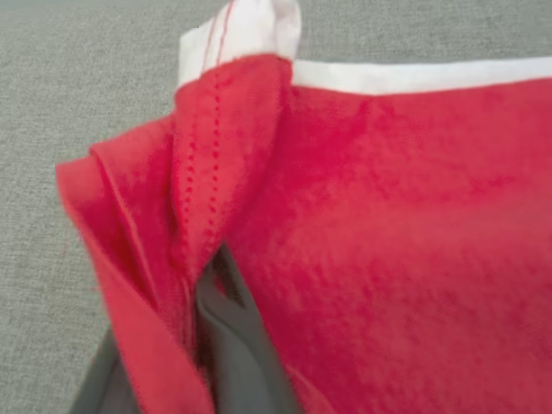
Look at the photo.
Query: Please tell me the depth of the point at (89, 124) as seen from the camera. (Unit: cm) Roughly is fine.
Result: Looks like 20 cm.
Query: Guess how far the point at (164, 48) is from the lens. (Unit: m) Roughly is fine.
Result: The depth is 0.22 m.
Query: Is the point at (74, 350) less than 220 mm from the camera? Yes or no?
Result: Yes
